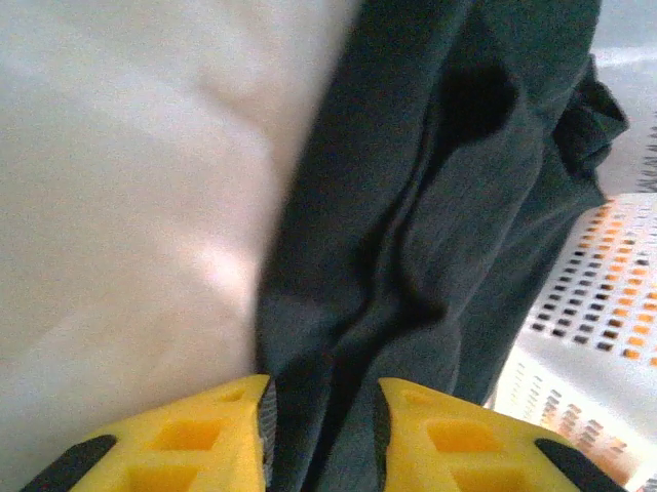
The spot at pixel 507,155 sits twelve centimetres from the camera.
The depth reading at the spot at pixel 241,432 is seven centimetres.
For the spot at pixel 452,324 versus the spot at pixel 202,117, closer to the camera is the spot at pixel 202,117.
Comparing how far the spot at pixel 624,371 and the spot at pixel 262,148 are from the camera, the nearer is the spot at pixel 262,148.
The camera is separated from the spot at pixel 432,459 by six centimetres.
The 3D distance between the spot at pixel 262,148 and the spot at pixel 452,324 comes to eight centimetres.
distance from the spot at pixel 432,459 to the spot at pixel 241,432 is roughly three centimetres
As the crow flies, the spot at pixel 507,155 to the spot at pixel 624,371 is twenty-one centimetres.
